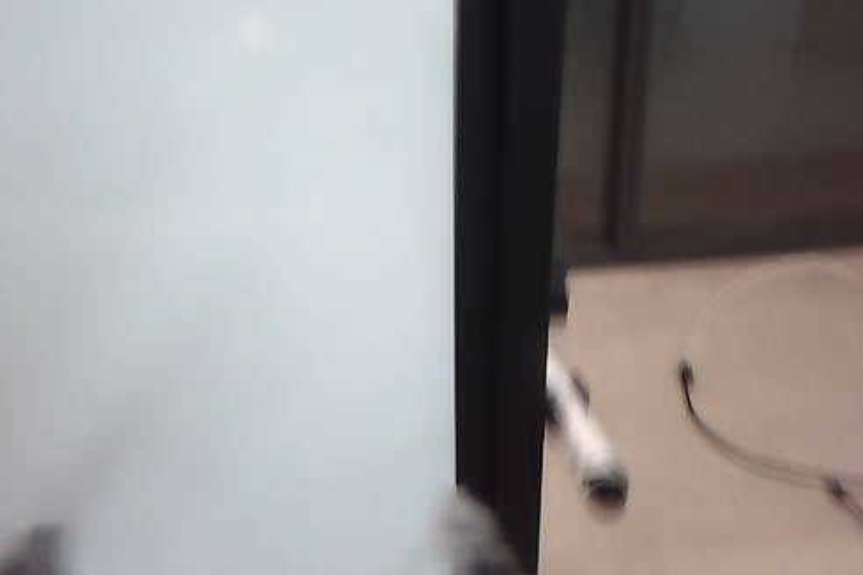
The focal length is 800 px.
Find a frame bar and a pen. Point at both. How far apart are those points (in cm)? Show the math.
Frame bar: pixel (501, 153), depth ≈ 29.9 cm
Pen: pixel (584, 432), depth ≈ 33.0 cm
Gap in the image plane ≈ 11.9 cm
Depth gap = 33.0 - 29.9 = 3.1 cm
Straight-line distance = sqrt(gap in the image plane^2 + depth gap^2) = sqrt(11.9^2 + 3.1^2) = 12.3 cm
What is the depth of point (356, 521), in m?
0.384
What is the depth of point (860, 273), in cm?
219.3
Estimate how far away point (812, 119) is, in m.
2.121
